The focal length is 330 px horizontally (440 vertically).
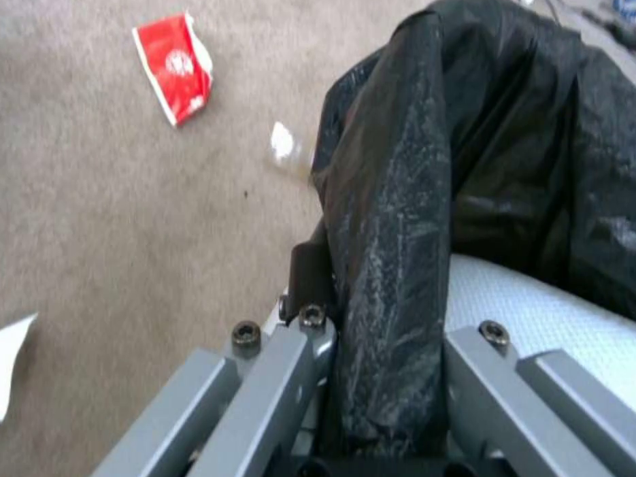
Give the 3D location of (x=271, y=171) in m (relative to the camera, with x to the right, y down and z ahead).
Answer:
(-0.076, -0.083, 0.549)

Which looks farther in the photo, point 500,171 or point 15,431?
point 15,431

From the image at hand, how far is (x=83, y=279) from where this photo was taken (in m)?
0.396

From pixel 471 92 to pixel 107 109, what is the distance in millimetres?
530

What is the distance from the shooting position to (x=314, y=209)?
21.42 inches

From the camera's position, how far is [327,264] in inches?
4.89

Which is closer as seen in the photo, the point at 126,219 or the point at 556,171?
the point at 556,171

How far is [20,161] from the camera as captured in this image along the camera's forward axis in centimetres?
42.6

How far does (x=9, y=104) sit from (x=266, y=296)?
0.408 m

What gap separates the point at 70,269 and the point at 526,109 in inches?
18.60

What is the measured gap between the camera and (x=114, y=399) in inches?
14.15

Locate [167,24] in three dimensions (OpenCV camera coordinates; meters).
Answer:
(-0.255, -0.272, 0.558)

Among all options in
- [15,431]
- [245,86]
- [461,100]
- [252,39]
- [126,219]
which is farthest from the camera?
[252,39]

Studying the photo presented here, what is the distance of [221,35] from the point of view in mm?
641

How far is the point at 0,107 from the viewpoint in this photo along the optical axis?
447mm

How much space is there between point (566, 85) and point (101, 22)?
2.202 ft

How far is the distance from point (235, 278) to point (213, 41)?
37.5 centimetres

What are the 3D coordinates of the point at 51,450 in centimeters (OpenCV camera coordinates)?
(-26.8, 16.0, 32.7)

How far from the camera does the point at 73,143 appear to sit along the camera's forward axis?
45.9cm

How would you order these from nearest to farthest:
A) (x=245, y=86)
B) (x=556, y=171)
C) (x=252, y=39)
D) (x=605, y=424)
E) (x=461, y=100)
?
1. (x=605, y=424)
2. (x=461, y=100)
3. (x=556, y=171)
4. (x=245, y=86)
5. (x=252, y=39)

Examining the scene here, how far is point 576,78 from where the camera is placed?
0.536ft

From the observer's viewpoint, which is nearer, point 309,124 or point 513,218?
point 513,218

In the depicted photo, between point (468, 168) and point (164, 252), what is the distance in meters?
0.389
